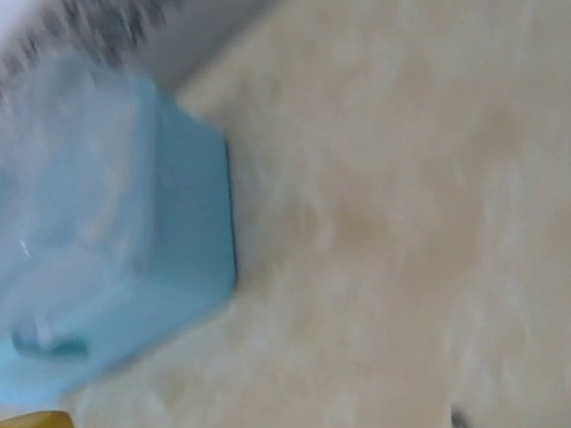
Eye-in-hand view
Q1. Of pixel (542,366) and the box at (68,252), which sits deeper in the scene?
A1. the box at (68,252)

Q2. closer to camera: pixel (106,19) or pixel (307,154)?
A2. pixel (307,154)

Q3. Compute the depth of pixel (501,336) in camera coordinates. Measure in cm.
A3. 22.1 cm

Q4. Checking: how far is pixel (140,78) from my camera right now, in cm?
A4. 36.7 cm

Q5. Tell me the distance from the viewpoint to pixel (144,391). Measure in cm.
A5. 37.5 cm

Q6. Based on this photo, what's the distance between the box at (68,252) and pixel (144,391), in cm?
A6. 12.9 cm

